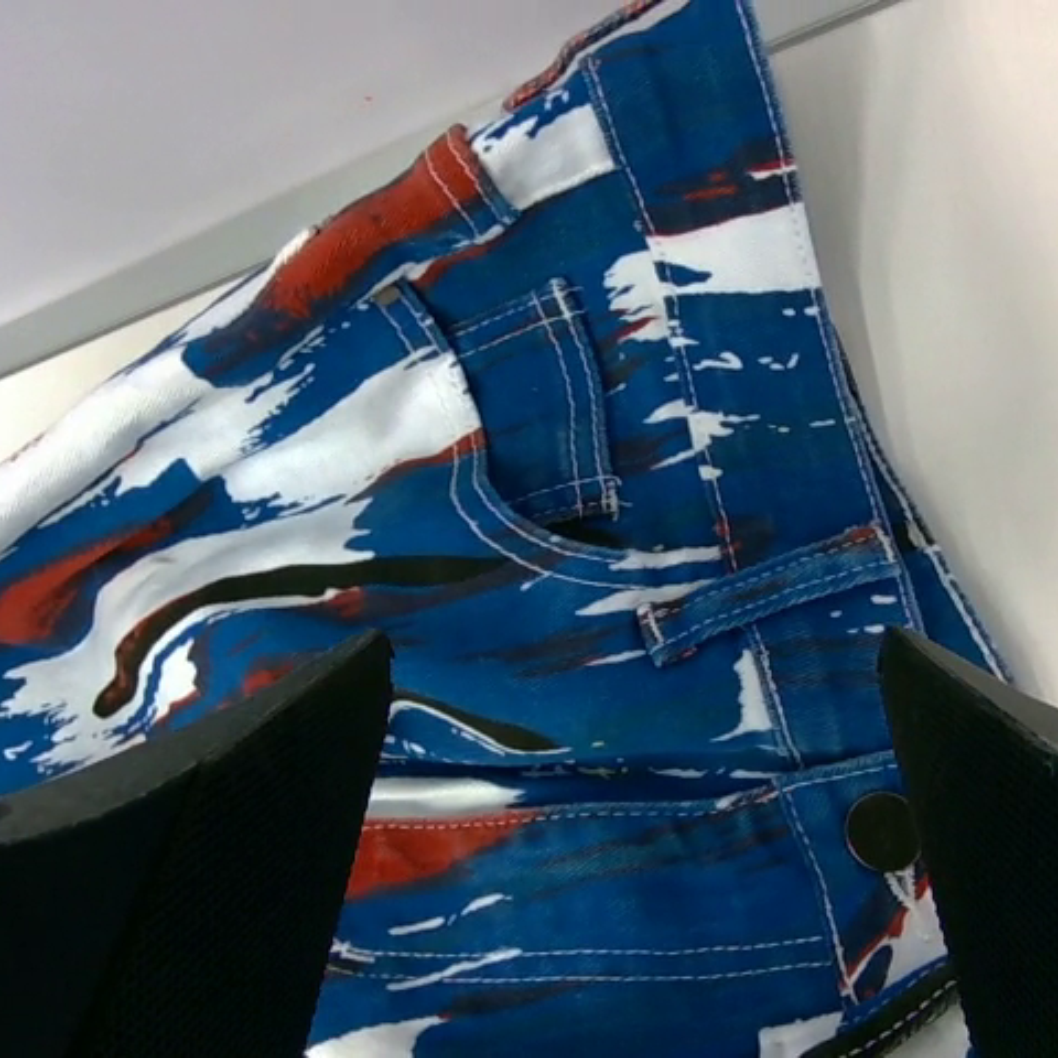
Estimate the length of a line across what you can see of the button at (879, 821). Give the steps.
Real size ≈ 1.6 cm
Endpoints: (875, 795), (887, 871)
Size in pixels = sqrt((887 - 875)^2 + (871 - 795)^2) = 77 px
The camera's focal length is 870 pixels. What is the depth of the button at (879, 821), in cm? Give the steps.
Distance = focal length * real size / size in pixels = 870 * 1.6 / 77 = 18.1 cm
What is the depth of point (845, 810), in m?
0.188
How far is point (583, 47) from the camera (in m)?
0.188
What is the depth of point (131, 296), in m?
0.340
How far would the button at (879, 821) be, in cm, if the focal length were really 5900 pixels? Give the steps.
Distance = focal length * real size / size in pixels = 5900 * 1.6 / 77 = 122.6 cm
